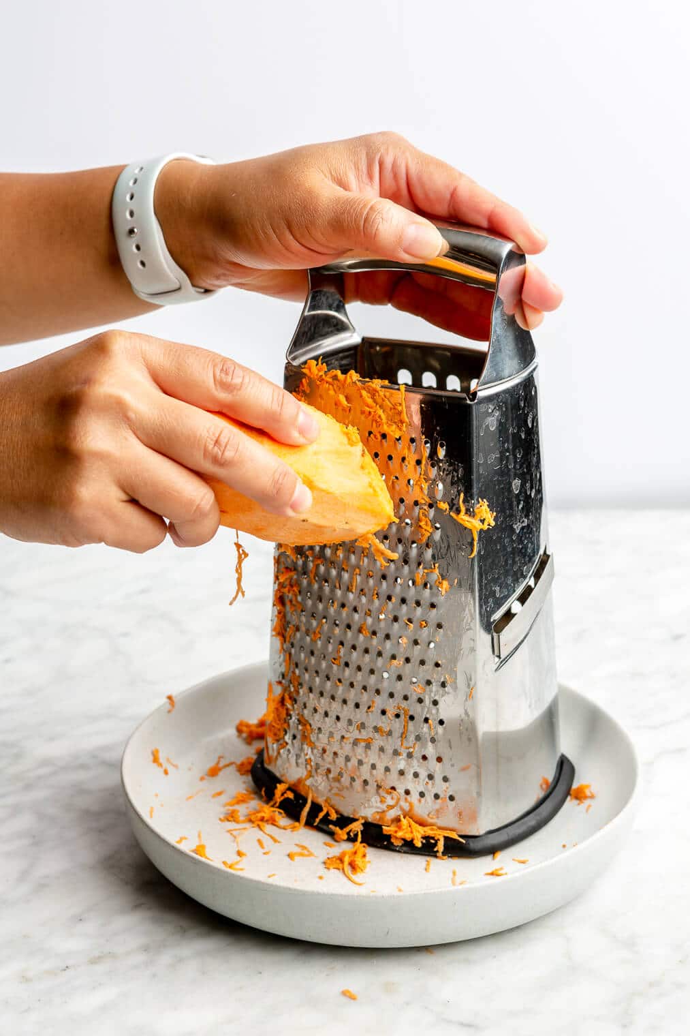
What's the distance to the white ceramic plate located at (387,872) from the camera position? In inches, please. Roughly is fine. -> ~25in
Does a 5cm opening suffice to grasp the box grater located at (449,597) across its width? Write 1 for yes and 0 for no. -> 0
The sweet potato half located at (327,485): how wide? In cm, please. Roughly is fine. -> ~6cm
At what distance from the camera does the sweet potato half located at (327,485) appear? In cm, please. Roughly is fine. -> ~60cm
